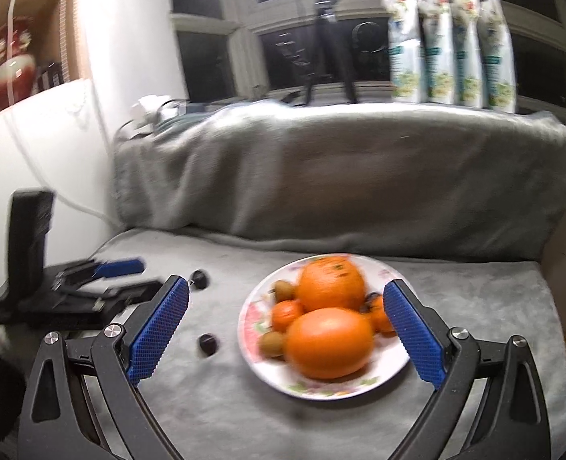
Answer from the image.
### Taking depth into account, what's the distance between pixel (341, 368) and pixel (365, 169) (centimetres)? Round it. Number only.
21

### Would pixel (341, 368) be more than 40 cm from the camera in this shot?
No.

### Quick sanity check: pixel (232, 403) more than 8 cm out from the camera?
Yes.

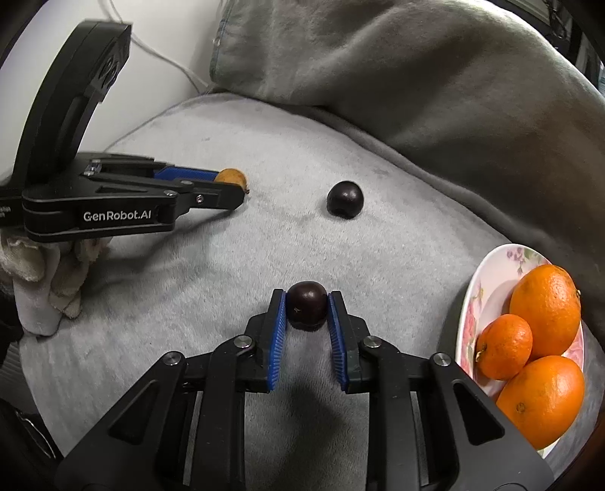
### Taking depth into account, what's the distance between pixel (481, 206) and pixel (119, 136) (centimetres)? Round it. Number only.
49

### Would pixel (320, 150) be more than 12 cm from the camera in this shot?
Yes.

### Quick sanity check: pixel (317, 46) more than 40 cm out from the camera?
No.

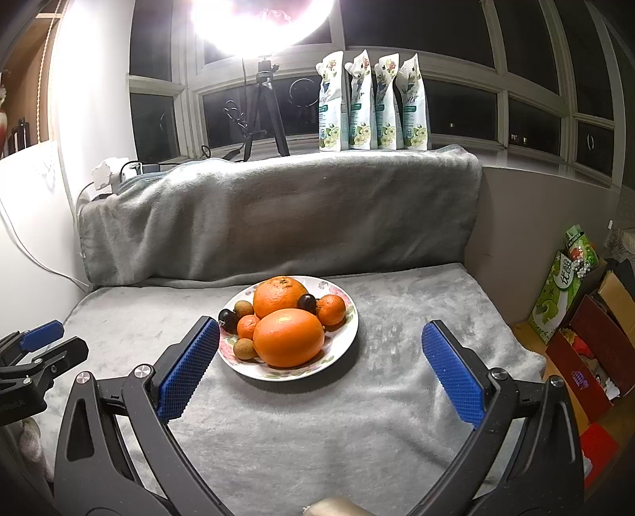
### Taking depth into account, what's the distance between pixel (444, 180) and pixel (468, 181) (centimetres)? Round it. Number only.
5

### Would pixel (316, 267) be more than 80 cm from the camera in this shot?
No.

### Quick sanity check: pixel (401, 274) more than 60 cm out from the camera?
No.

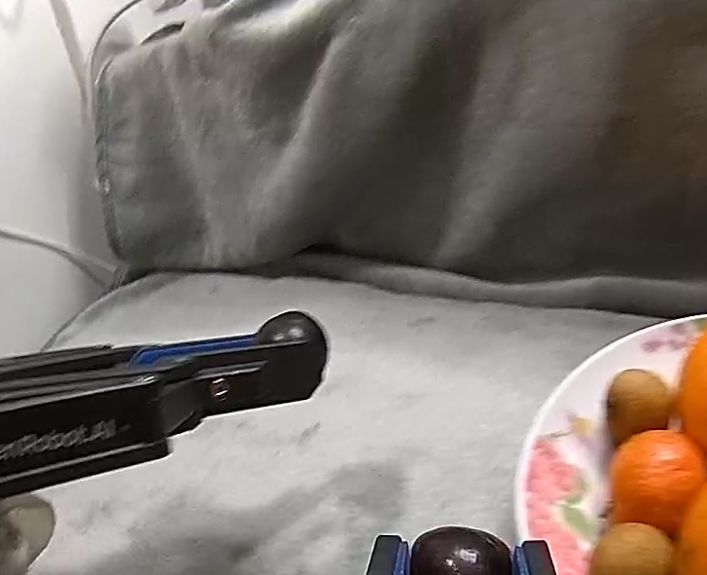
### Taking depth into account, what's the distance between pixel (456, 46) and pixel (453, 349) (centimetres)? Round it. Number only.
16

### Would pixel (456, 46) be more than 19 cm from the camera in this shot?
Yes.

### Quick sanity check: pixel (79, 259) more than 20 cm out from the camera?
Yes.

